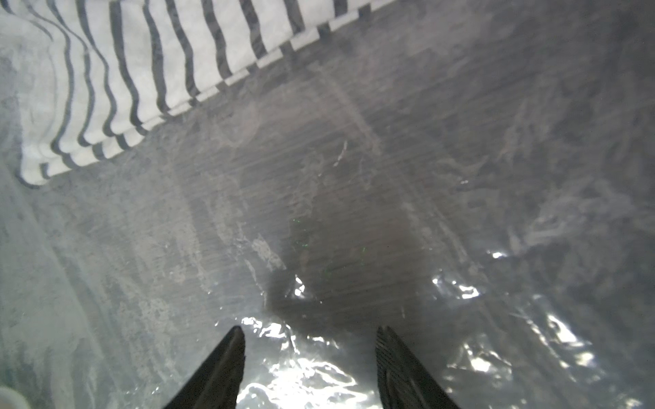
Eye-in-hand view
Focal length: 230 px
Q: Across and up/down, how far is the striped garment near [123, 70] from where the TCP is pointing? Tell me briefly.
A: 11.1 cm left and 9.4 cm up in the gripper frame.
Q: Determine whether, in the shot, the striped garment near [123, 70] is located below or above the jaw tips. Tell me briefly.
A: In the shot, the striped garment near [123, 70] is above the jaw tips.
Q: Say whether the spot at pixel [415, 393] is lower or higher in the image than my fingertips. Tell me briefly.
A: The spot at pixel [415, 393] is lower in the image.
